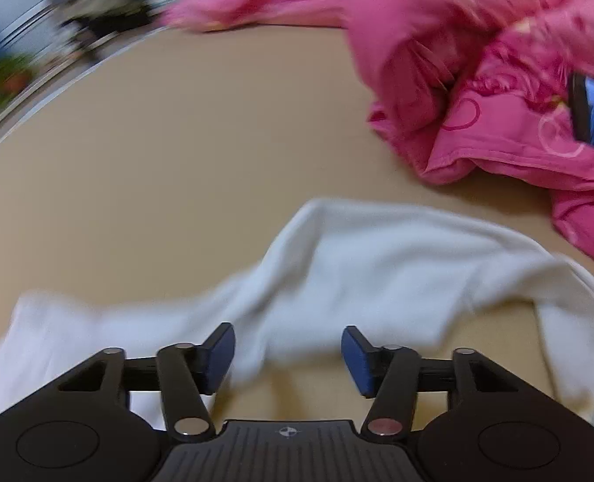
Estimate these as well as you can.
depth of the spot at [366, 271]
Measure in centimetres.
20.9
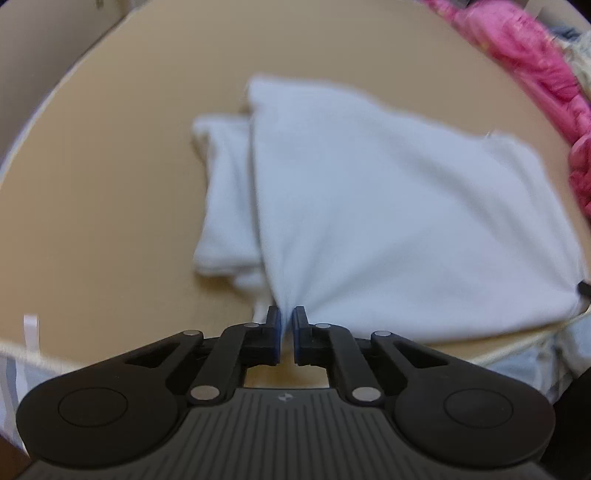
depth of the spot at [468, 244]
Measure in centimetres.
23.3
